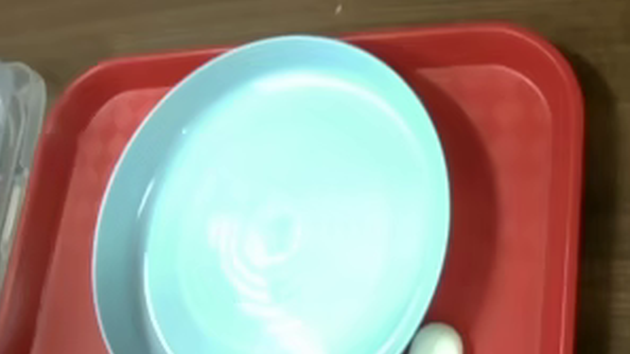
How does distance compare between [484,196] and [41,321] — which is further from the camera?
[41,321]

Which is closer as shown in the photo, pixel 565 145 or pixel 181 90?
pixel 565 145

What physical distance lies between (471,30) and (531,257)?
0.336 ft

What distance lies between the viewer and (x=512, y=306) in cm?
26.6

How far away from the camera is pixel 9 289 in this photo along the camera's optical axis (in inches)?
15.49

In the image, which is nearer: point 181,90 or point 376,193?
point 376,193

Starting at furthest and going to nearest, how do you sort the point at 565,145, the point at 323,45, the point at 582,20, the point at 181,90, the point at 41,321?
the point at 41,321 → the point at 181,90 → the point at 323,45 → the point at 582,20 → the point at 565,145

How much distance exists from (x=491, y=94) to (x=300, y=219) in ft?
0.344

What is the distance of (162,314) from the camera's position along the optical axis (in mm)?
348

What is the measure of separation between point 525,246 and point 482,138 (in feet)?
0.172

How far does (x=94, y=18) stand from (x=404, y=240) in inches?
10.30

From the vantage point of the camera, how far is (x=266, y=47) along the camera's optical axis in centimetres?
34.3

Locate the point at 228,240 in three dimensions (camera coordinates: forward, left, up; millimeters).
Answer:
(342, 40, -31)

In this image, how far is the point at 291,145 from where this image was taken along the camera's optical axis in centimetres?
34.0

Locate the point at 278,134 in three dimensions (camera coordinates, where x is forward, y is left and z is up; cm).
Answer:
(34.5, 1.6, 2.0)

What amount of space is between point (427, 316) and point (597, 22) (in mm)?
147

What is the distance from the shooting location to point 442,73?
31.3 centimetres

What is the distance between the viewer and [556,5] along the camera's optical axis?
298 mm

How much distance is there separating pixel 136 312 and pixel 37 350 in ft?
0.245

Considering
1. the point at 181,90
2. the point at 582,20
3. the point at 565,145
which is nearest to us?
the point at 565,145

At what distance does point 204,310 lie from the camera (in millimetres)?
337

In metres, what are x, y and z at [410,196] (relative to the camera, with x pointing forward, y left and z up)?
(0.299, -0.043, -0.008)

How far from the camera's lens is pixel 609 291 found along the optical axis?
250 mm
